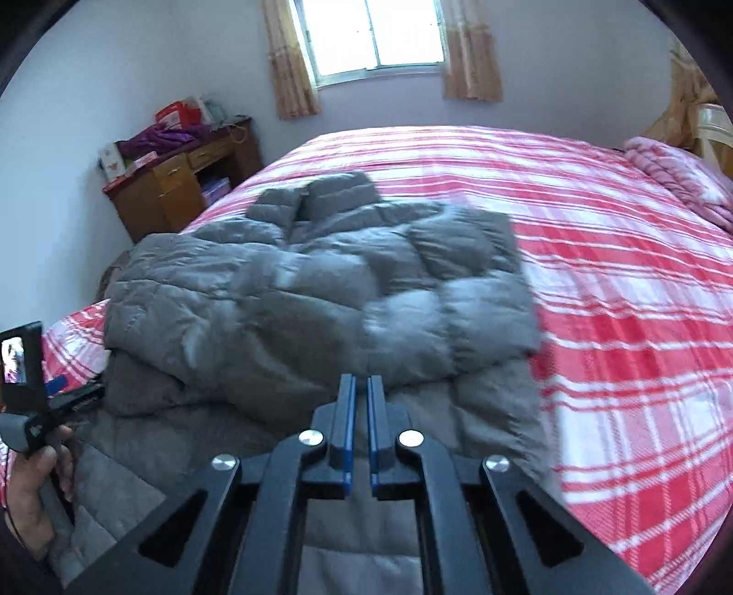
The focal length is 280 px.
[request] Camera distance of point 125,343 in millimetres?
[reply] 191 millimeters.
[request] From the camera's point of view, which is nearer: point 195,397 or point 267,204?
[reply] Point 195,397.
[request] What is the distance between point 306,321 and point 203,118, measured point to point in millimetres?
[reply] 2452 millimeters.
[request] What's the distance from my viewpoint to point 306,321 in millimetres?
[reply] 179 millimeters.
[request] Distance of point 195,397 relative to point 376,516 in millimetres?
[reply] 148 millimeters.
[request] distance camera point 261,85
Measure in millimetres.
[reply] 1592 millimeters.
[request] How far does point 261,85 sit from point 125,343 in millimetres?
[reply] 2382 millimeters.
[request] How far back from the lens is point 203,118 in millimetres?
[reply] 1607 millimeters.
